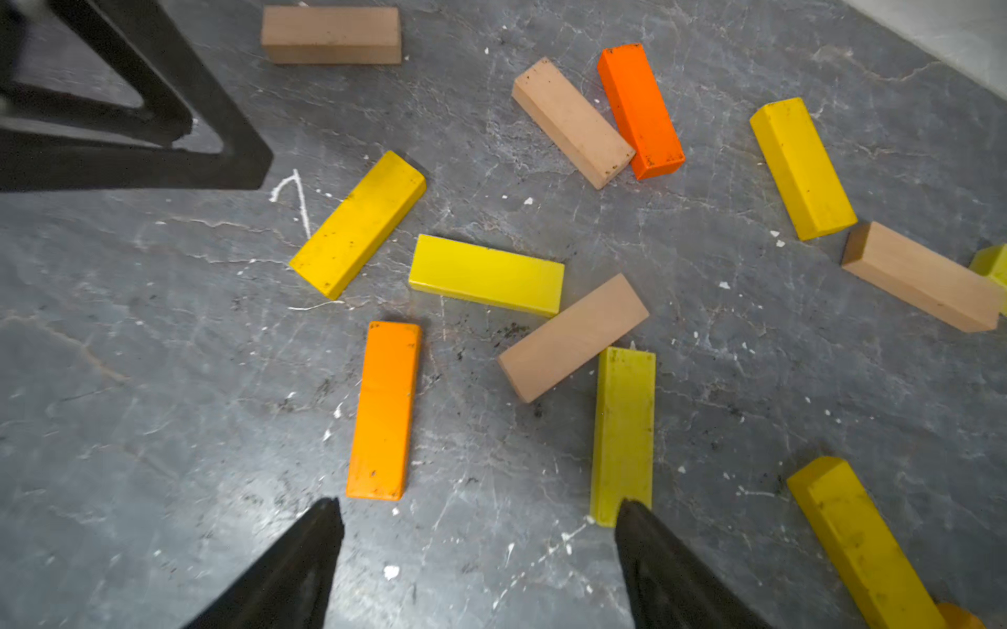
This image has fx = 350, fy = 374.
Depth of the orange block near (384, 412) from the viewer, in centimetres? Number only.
19.0
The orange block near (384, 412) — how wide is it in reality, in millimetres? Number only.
30
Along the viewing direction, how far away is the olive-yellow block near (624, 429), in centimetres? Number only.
19.5
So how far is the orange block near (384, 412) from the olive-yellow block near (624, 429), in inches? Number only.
5.2
